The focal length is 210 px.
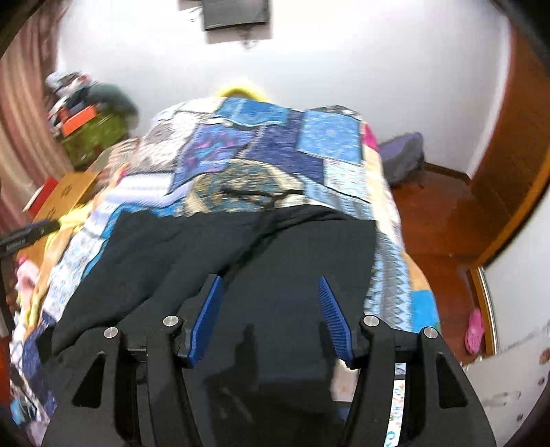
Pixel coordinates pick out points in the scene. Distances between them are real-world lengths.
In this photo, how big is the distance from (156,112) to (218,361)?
173.2cm

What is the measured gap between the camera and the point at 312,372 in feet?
0.513

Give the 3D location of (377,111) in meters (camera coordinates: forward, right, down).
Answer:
(1.158, 0.759, -0.814)

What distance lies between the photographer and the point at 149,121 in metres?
1.348

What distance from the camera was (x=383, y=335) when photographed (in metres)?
0.064

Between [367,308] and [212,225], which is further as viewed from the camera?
[212,225]

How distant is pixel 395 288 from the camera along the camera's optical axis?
24.5 cm

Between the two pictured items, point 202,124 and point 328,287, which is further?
point 202,124

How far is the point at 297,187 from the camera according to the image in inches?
16.31

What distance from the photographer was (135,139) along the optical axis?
2.791 feet

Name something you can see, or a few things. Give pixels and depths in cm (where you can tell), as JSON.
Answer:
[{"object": "brown wooden door", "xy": [512, 172]}, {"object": "reddish floor", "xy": [436, 223], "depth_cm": 101.6}]

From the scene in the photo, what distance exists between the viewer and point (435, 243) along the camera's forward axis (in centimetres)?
92.3

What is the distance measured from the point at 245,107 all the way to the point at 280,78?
0.710m

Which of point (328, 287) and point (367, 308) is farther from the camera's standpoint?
point (367, 308)

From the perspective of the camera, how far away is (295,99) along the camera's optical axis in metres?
1.202

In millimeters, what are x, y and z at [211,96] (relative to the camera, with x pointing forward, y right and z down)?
(1213, -385, -916)

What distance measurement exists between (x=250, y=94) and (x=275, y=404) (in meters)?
1.492

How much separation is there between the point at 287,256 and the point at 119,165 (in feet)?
3.274
